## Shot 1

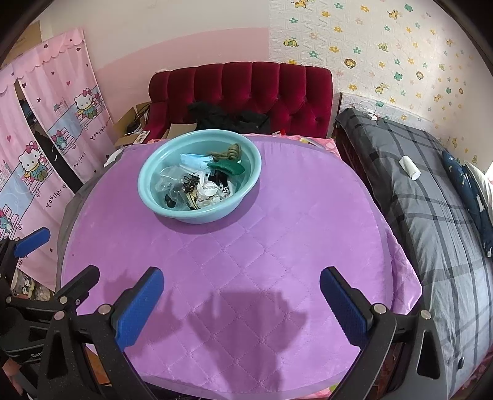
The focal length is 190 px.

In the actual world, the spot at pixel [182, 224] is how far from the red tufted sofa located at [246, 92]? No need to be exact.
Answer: 1.01 m.
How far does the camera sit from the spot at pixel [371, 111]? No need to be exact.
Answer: 1.13 m.
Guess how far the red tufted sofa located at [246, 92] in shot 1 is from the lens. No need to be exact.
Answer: 1.08 m.
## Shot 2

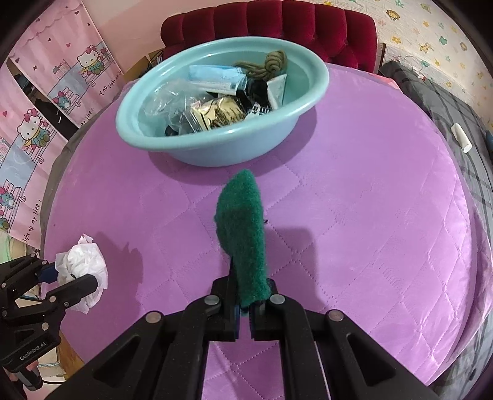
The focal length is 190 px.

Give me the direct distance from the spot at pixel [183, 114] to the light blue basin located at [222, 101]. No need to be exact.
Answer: 0.05 m.
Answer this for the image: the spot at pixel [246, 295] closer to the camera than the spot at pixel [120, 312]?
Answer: Yes.
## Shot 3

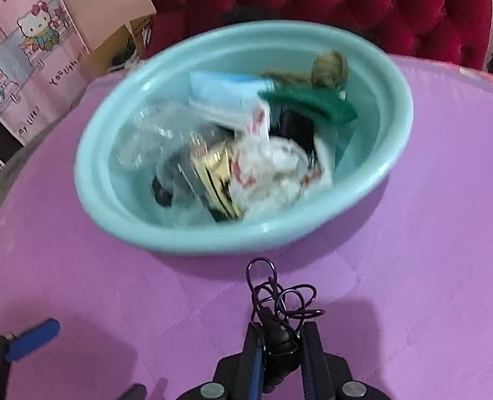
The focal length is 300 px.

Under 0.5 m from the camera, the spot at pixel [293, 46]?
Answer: Yes.
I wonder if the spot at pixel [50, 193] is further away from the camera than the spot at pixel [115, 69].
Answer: No.
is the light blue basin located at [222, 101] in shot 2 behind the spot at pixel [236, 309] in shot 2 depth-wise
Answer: Yes.
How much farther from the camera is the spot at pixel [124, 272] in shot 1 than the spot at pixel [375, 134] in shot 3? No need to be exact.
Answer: 0.12 m.
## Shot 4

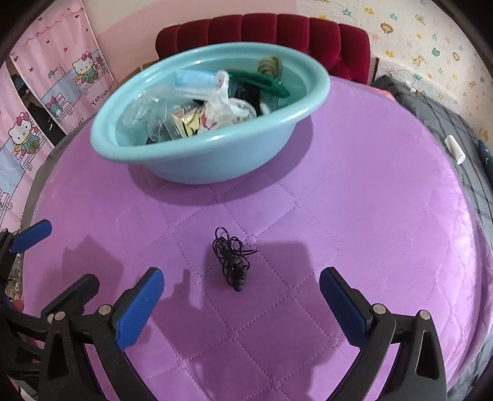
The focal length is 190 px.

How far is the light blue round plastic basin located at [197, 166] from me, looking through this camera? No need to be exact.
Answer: 0.15 m.
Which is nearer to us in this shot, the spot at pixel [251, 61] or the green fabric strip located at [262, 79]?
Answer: The green fabric strip located at [262, 79].
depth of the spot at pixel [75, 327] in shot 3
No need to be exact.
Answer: 0.24 m.
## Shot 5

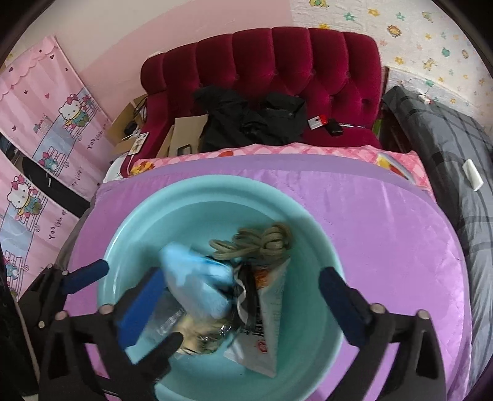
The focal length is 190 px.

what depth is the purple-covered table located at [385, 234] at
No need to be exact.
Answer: 0.21 m.
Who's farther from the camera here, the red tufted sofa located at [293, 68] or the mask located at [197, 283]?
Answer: The red tufted sofa.
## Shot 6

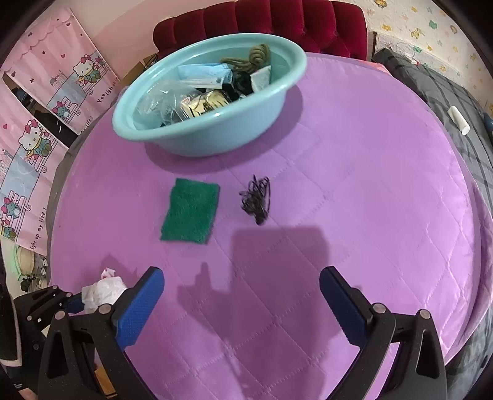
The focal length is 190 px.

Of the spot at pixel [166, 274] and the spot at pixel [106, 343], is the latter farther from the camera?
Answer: No.
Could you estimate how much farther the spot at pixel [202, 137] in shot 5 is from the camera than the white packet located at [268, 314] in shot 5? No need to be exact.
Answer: 0.59 m.
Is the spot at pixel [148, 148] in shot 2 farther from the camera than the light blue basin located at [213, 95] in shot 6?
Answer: No.
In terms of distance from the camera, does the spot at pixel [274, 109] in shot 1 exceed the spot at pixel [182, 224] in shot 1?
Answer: Yes.
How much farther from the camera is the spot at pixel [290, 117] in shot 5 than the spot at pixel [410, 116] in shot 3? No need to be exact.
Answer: 0.54 m.
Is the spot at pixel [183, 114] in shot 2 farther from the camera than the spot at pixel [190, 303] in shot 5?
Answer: Yes.
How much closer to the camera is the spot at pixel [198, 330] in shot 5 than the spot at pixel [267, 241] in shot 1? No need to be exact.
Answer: 0.20 m.
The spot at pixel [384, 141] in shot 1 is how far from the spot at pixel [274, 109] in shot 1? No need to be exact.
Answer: 0.74 m.
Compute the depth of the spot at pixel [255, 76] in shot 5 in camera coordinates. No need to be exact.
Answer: 0.70 m.
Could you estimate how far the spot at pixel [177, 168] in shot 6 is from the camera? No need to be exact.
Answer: 0.25 m.
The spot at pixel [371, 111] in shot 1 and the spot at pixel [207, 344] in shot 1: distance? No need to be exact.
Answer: 1.67 m.
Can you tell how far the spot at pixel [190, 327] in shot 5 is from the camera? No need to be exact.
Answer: 0.17 m.
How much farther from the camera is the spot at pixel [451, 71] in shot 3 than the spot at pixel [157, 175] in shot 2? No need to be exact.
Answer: 0.09 m.
